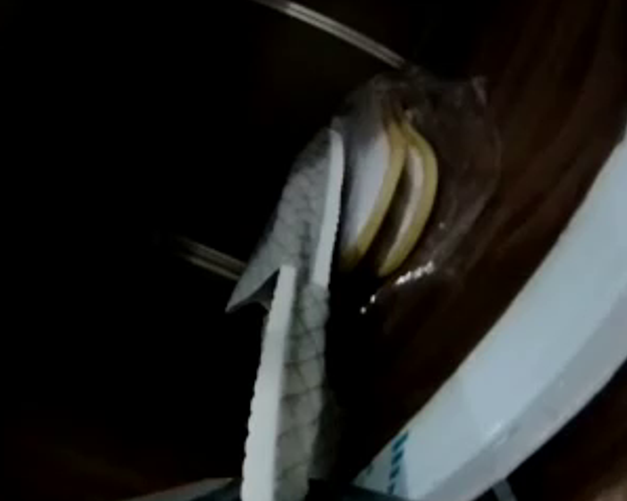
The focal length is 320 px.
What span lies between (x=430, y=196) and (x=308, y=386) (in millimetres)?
101

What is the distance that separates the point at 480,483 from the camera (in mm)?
69

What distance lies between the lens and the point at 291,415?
91 mm

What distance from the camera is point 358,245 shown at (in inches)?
6.12

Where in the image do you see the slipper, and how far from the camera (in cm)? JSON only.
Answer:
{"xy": [306, 316], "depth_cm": 11.2}

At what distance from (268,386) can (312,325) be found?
0.028 meters

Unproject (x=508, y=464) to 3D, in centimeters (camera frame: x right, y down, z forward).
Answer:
(5.3, 5.2, 6.5)

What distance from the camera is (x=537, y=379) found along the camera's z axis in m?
0.064

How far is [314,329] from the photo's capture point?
0.111 m

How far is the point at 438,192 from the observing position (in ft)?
0.486

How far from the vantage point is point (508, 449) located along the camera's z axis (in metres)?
0.065

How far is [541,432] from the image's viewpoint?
6.3 centimetres

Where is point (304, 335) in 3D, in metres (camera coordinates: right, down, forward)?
(-0.003, 0.029, 0.107)

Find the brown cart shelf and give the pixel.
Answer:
(611, 106)
